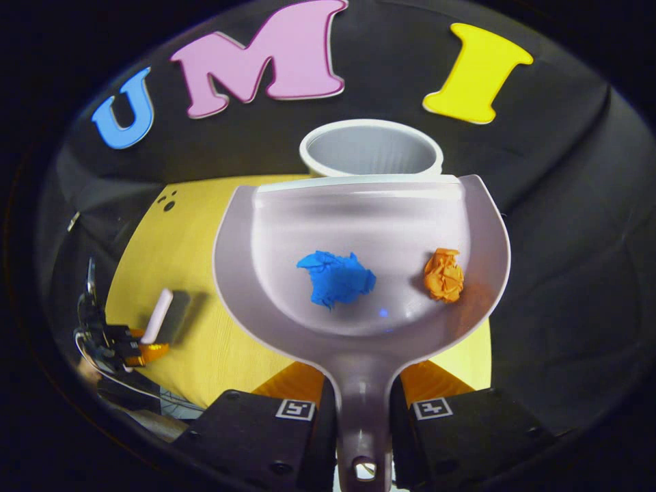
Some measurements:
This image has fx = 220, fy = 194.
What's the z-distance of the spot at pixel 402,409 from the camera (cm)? 6.2 cm
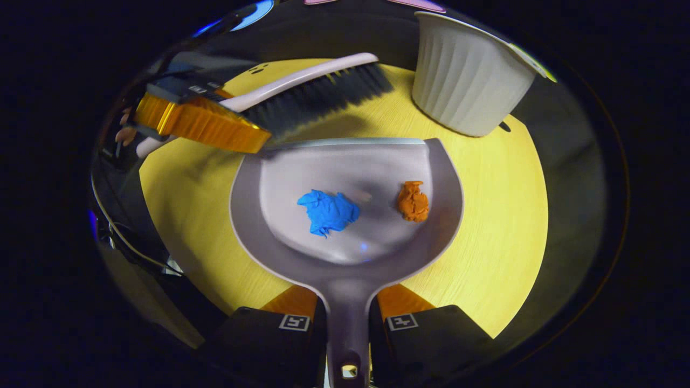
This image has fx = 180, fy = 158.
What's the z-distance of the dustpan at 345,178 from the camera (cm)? 17.3 cm
